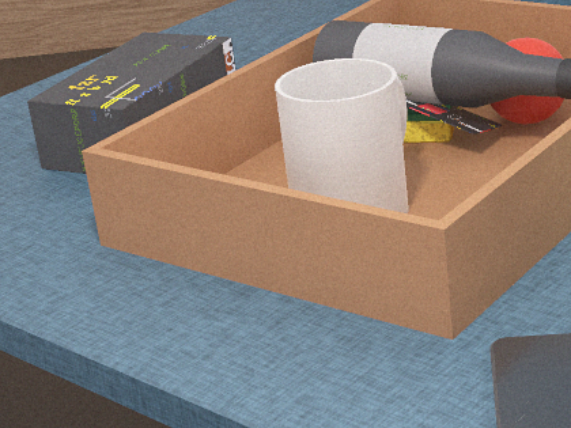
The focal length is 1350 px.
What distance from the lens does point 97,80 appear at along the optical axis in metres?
1.14

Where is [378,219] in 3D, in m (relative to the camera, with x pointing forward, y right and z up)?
(0.813, 0.056, -0.003)

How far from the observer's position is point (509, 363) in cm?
77.0

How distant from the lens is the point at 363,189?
0.93m

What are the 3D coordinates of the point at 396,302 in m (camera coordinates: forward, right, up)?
(0.832, 0.068, -0.054)

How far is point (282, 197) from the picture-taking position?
856 mm

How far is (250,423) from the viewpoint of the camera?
0.76m

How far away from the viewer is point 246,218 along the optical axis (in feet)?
2.90

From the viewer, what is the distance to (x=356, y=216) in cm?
82.3

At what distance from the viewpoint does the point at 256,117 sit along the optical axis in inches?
43.10

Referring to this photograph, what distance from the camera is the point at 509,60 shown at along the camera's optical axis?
1.01 meters
